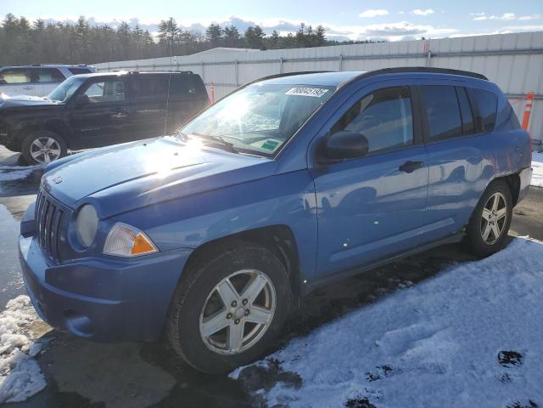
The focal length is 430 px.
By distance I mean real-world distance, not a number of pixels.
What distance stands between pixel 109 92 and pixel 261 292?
7490mm

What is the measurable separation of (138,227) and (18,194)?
5.73 m

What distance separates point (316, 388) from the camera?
2449 mm

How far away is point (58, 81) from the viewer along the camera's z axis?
1531 centimetres

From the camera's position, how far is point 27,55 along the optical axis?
7112 cm

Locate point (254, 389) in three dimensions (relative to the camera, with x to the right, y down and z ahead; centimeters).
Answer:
(-10, 107, 248)

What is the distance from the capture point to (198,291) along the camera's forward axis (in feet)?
7.78

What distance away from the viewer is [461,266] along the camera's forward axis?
4.05 meters

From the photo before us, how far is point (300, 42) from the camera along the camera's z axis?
69562 mm

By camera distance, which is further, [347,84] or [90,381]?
[347,84]

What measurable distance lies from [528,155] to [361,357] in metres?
3.01

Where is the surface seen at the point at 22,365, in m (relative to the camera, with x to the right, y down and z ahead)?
(-1.56, 1.01, 2.70)

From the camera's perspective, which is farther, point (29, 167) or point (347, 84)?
point (29, 167)

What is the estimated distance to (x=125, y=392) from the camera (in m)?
2.49

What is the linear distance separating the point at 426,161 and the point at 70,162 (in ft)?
8.88

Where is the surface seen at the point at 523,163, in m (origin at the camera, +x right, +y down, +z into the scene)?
(2.54, -0.41, 4.35)

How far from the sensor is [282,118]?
124 inches

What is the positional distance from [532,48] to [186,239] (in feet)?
36.9

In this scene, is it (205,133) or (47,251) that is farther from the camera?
(205,133)

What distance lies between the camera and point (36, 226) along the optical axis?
292 cm

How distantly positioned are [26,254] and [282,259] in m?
1.62

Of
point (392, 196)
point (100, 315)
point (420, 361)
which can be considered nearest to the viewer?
point (100, 315)

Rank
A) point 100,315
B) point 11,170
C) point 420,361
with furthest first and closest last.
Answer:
point 11,170 > point 420,361 > point 100,315
